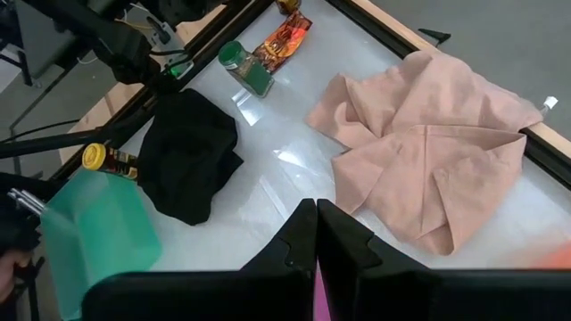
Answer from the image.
| the green-lidded jar longest dimension | 10.9 cm |
| estimated width of the green-lidded jar | 4.7 cm |
| farther from lens, the brown packet or the green-lidded jar | the brown packet |
